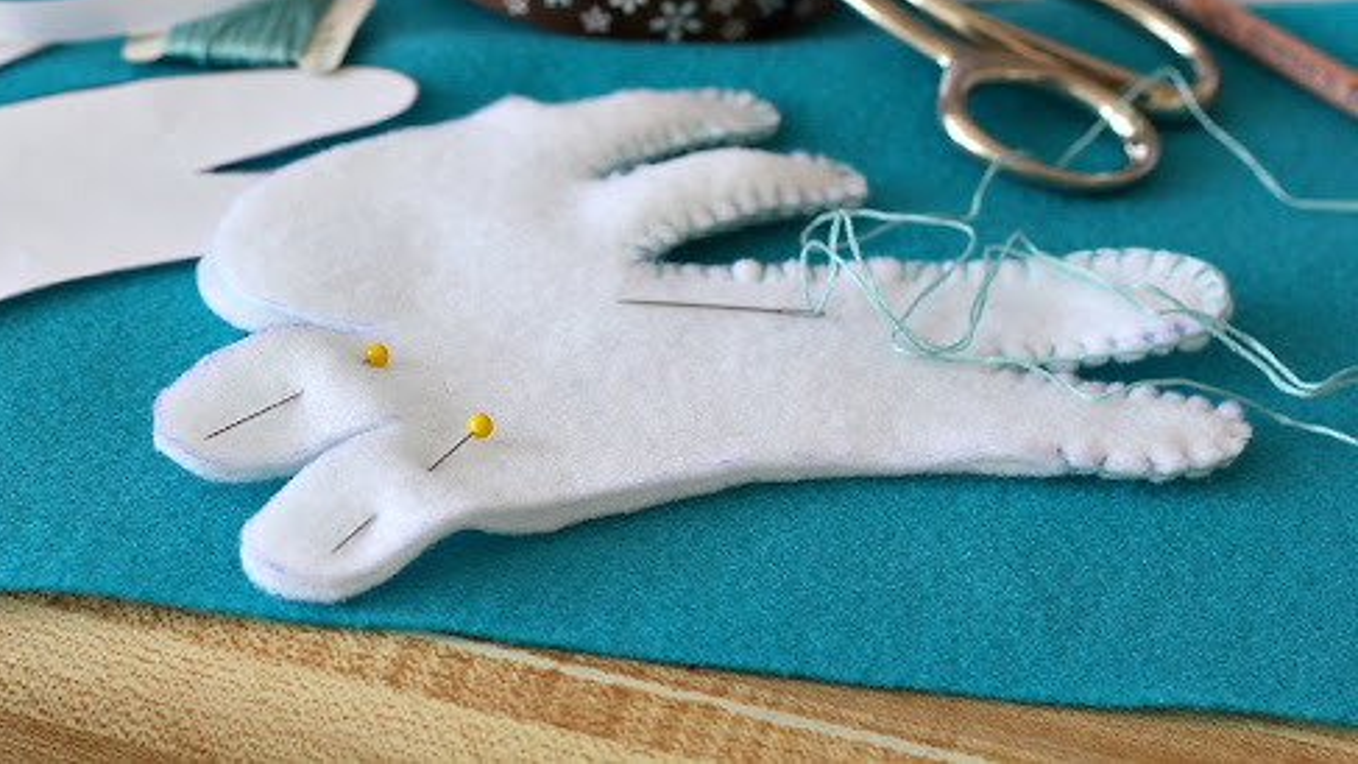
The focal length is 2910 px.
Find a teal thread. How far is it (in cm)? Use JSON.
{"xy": [255, 29], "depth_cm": 50.7}
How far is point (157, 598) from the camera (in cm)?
42.1
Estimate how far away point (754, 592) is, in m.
0.427
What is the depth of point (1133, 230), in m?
0.490
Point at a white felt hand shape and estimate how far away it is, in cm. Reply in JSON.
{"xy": [609, 369], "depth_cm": 44.3}
